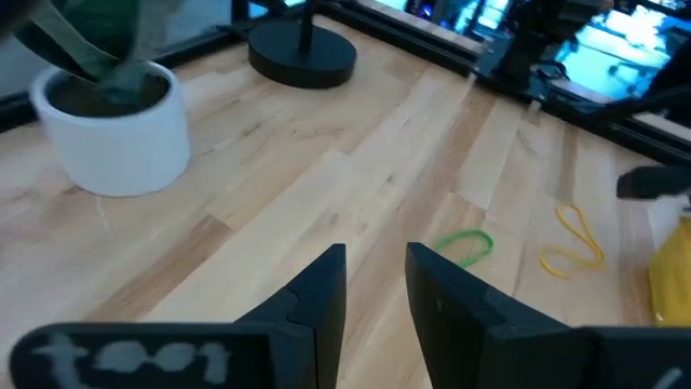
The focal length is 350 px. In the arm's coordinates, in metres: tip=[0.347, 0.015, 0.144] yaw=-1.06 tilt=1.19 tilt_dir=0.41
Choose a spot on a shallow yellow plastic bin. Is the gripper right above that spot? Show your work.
Shallow yellow plastic bin: at (671, 264)
Going straight down, the gripper lands: below the picture
Gap right in the picture ≈ 0.316 m
Gap up in the picture ≈ 0.122 m
Picture right, in the arm's axes = (cos(yaw), sin(yaw)) = (cos(-1.06), sin(-1.06)) = (0.489, -0.872)
Picture up, in the arm's axes = (-sin(yaw), cos(yaw)) = (0.872, 0.489)
Move = gap right × picture right + gap up × picture up = 0.316 × (0.489, -0.872) + 0.122 × (0.872, 0.489) = (0.261, -0.216) m
New position = tip + move = (0.347, 0.015) + (0.261, -0.216) = (0.608, -0.201) m
Length of the move = √(0.261² + (-0.216)²) = 0.339 m
Lined up (within 0.02 m)? 0.339 ≥ 0.02, so no
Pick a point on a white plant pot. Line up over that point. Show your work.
White plant pot: at (125, 151)
Going straight down, the gripper lands: below the picture
Gap right in the picture ≈ -0.156 m
Gap up in the picture ≈ 0.145 m
Picture right, in the arm's axes = (cos(yaw), sin(yaw)) = (cos(-1.06), sin(-1.06)) = (0.489, -0.872)
Picture up, in the arm's axes = (-sin(yaw), cos(yaw)) = (0.872, 0.489)
Move = gap right × picture right + gap up × picture up = -0.156 × (0.489, -0.872) + 0.145 × (0.872, 0.489) = (0.050, 0.207) m
New position = tip + move = (0.347, 0.015) + (0.050, 0.207) = (0.397, 0.222) m
Length of the move = √(0.050² + 0.207²) = 0.213 m
Lined up already (within 0.02 m)? 0.213 ≥ 0.02, so no
